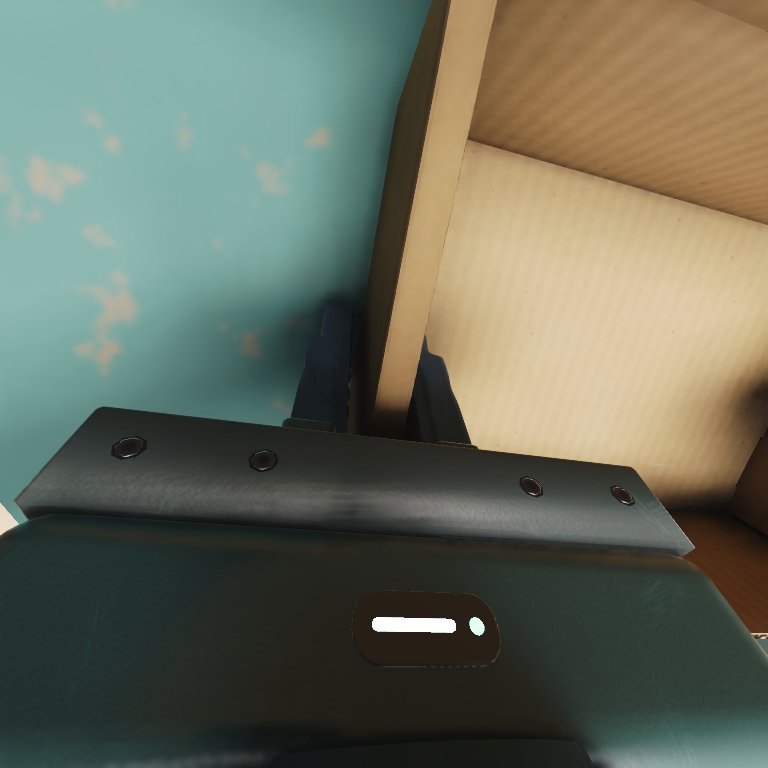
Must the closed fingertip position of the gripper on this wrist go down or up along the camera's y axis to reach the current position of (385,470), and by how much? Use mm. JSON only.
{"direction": "down", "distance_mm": 39}

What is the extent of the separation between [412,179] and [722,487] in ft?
0.911

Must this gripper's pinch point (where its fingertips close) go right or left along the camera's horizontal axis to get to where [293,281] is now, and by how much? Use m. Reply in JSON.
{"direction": "left", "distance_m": 0.035}

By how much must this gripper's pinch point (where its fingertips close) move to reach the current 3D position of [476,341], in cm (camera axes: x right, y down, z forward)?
(5.1, 0.3, 1.9)

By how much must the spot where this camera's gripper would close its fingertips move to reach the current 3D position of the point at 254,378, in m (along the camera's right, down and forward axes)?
(-0.057, 0.021, 0.014)

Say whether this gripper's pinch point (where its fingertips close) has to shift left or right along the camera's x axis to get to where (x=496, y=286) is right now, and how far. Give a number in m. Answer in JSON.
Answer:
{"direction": "right", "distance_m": 0.059}

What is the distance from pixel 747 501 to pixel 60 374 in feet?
1.255

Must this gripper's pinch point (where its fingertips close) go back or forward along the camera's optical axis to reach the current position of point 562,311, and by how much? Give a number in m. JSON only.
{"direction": "forward", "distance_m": 0.021}

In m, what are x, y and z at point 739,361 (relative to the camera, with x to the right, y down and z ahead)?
(0.200, -0.013, 0.194)

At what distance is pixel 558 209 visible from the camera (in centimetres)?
15.7

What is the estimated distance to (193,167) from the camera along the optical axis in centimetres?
13.7

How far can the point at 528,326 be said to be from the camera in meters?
0.171

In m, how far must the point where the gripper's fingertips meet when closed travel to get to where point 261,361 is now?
0.055

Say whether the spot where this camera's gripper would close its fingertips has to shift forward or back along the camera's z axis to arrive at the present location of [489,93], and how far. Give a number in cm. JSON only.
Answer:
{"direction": "back", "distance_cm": 4.0}

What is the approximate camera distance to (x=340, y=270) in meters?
0.156

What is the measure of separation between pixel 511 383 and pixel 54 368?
0.214 metres

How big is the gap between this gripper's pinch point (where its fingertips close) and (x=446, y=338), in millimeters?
40

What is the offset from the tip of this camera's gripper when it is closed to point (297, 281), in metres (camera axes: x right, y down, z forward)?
(-0.033, -0.022, 0.004)

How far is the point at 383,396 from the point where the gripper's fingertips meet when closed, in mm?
72

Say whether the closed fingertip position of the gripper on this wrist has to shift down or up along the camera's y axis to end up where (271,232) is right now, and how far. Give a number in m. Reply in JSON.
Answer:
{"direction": "up", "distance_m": 0.041}
